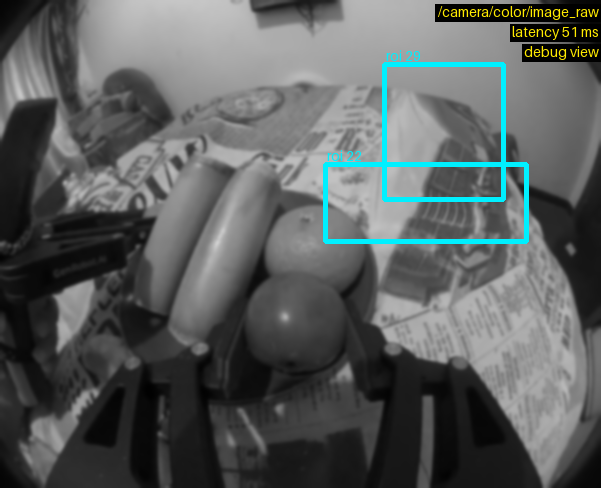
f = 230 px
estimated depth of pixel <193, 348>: 7 cm
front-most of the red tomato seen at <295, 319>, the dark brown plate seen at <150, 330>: the red tomato
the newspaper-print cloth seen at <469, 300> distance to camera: 12 cm
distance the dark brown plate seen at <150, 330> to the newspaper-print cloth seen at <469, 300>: 22 cm
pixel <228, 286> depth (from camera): 11 cm
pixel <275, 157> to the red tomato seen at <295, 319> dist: 25 cm
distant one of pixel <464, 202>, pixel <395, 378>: pixel <464, 202>
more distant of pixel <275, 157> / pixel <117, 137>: pixel <117, 137>
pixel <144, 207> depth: 25 cm
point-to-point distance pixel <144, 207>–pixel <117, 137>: 123 cm
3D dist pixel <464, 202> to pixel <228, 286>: 23 cm
